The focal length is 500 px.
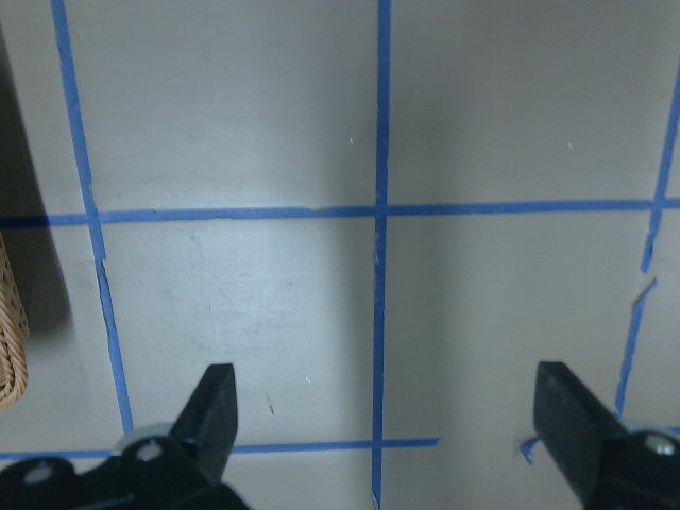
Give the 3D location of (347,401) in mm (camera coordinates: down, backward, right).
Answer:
(140, -469, -1)

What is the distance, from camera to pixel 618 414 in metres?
0.485

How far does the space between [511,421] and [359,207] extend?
260 millimetres

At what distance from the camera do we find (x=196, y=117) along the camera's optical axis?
0.386 meters

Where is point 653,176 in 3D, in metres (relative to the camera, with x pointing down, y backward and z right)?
(-0.064, -0.414, 0.255)

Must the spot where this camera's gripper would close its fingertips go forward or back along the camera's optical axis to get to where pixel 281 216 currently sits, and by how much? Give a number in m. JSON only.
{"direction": "forward", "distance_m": 0.254}

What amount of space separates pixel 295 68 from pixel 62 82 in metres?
0.177

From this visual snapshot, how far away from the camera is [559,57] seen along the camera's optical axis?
15.08 inches

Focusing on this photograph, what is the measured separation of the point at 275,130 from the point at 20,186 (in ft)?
0.688

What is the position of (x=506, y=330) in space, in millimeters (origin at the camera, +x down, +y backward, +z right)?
(71, -453, 144)

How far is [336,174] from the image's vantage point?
0.404m

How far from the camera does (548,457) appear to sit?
498 millimetres

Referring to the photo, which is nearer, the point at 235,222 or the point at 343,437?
the point at 235,222

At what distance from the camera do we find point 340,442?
1.584 ft

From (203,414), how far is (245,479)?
0.427m

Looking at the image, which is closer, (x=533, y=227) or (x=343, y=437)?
(x=533, y=227)

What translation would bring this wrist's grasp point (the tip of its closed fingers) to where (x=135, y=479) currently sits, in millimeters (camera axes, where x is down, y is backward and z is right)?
(3, 69, -50)

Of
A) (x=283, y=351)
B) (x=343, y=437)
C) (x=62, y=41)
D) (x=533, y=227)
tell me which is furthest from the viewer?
(x=343, y=437)

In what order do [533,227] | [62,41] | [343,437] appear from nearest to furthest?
[62,41]
[533,227]
[343,437]

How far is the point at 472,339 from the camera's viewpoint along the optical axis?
454mm

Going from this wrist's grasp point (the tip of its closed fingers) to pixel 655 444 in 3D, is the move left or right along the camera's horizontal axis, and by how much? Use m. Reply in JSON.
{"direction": "right", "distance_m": 0.049}

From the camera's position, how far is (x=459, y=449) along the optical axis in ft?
1.611

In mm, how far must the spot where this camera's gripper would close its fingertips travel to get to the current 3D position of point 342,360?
304

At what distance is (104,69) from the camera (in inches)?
14.69

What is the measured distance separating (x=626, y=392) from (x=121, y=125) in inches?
20.08

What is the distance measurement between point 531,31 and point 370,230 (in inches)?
7.73

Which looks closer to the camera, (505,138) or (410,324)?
(505,138)
